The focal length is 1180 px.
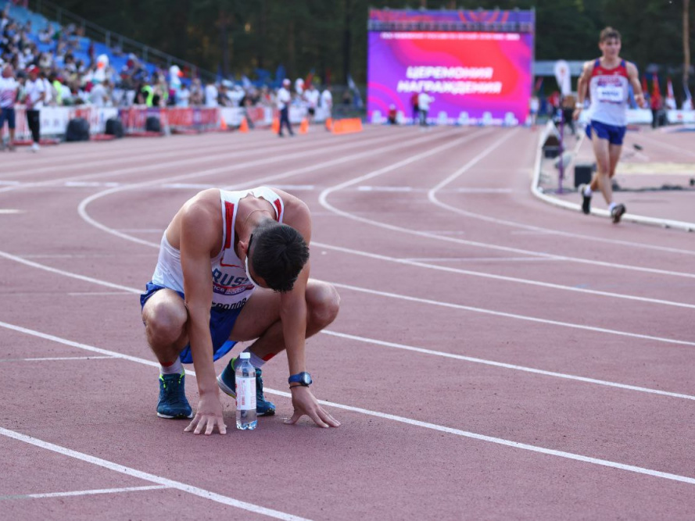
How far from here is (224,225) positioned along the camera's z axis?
16.9ft

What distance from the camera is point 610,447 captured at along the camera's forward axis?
544cm

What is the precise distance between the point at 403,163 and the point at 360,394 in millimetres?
23731

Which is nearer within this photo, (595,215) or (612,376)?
(612,376)

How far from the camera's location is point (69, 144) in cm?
3434

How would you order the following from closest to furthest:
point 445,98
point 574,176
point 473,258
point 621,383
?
point 621,383
point 473,258
point 574,176
point 445,98

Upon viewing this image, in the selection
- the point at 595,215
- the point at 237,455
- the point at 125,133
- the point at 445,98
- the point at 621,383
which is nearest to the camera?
the point at 237,455

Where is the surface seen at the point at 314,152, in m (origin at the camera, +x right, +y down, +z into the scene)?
(-0.95, -3.12, 34.23)

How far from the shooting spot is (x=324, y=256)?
40.7 ft

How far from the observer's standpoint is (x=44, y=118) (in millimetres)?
34593

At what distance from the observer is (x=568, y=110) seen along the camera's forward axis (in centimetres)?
4220

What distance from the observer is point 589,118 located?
1517 centimetres

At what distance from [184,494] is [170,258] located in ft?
4.45

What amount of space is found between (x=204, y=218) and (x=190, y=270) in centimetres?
26

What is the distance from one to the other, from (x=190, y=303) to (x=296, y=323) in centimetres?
54

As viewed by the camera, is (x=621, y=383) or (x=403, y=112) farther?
(x=403, y=112)

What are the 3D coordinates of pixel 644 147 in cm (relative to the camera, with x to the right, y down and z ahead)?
(1008, -384, 4002)

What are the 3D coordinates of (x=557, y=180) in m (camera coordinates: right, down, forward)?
(4.05, -1.54, 22.83)

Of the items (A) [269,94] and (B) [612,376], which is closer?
(B) [612,376]

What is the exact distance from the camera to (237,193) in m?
5.30

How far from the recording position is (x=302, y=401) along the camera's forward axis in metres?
5.64

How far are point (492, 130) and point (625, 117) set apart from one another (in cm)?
4322

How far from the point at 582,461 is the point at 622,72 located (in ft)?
34.8
